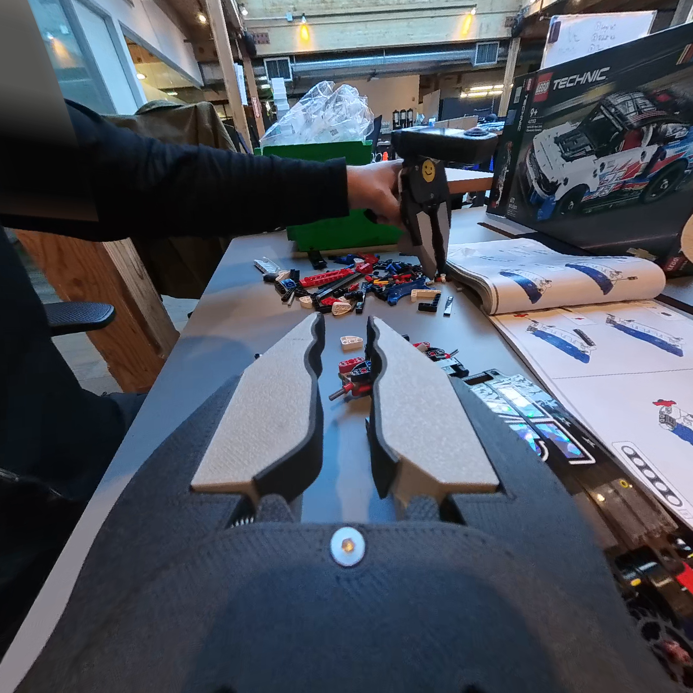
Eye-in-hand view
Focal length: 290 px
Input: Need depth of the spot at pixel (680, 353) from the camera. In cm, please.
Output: 26.4
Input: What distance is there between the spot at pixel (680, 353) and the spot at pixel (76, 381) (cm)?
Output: 59.6
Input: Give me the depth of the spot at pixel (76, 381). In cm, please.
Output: 31.2
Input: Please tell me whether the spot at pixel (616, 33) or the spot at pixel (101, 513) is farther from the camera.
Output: spot at pixel (616, 33)
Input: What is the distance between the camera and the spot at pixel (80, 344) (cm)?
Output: 171.2
